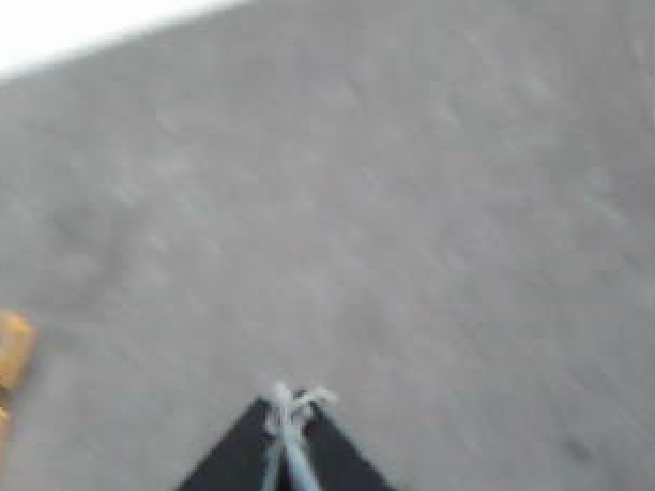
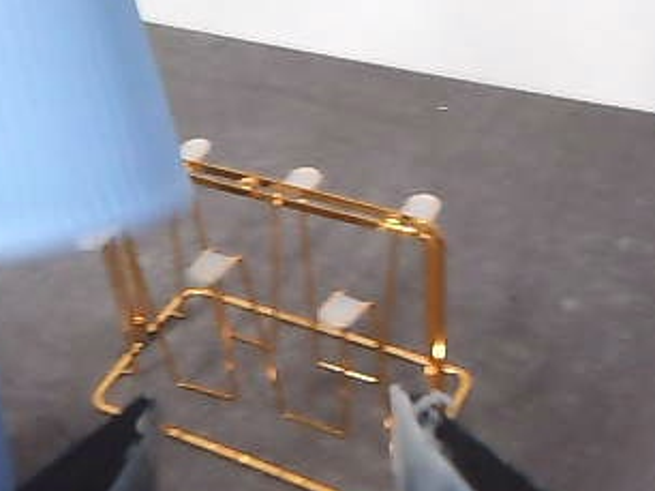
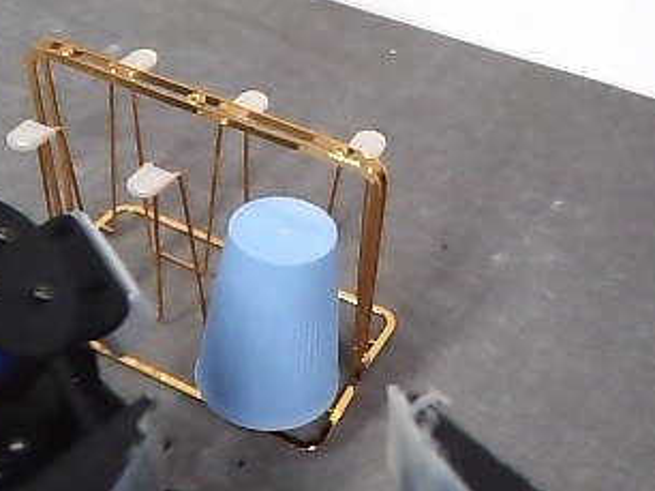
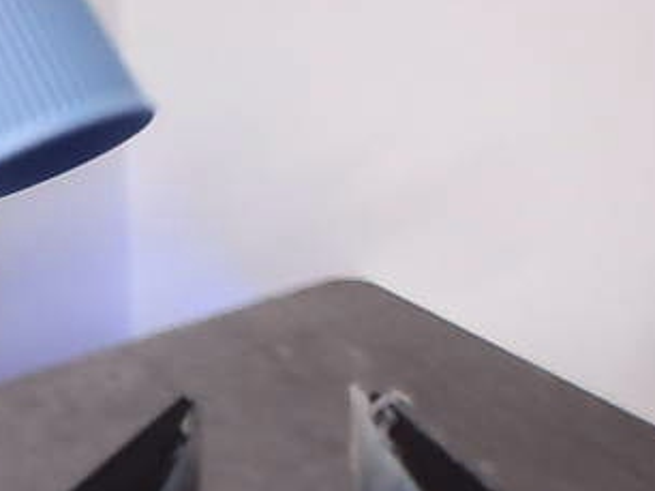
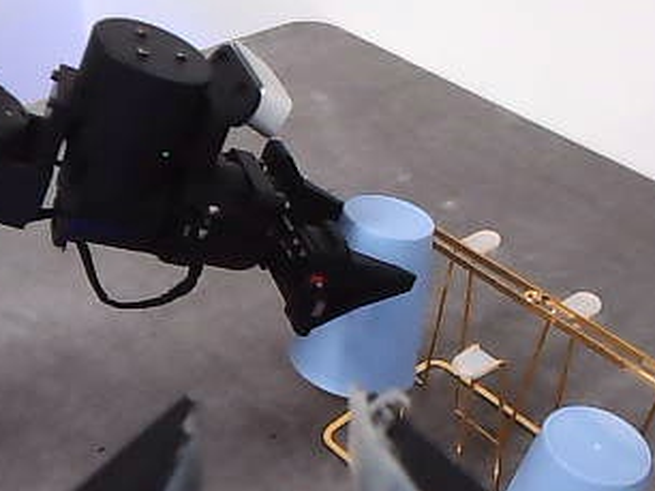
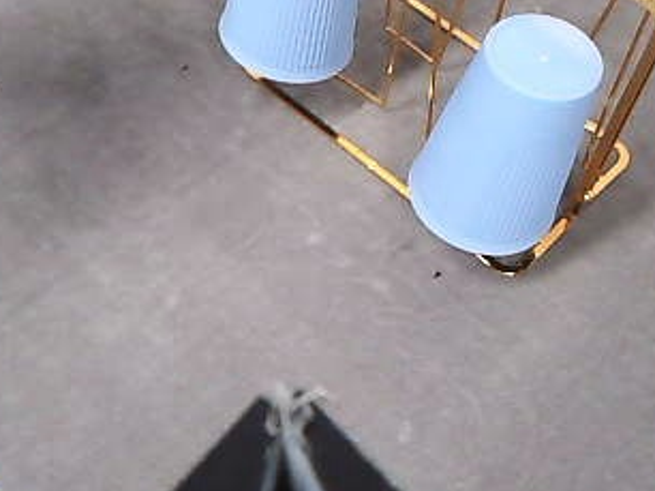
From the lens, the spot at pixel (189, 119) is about 592 mm away.
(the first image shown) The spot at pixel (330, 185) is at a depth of 471 mm.
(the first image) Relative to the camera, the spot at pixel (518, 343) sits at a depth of 343 mm.
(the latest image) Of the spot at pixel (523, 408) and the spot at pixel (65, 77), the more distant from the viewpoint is the spot at pixel (65, 77).
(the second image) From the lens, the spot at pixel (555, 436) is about 602 mm away.
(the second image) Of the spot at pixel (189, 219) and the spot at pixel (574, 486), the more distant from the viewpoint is the spot at pixel (189, 219).
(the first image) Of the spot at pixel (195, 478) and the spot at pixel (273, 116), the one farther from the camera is the spot at pixel (273, 116).
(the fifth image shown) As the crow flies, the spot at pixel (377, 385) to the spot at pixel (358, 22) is 709 mm.
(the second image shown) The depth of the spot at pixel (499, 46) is 910 mm.
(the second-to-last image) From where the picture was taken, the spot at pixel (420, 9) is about 1116 mm away.
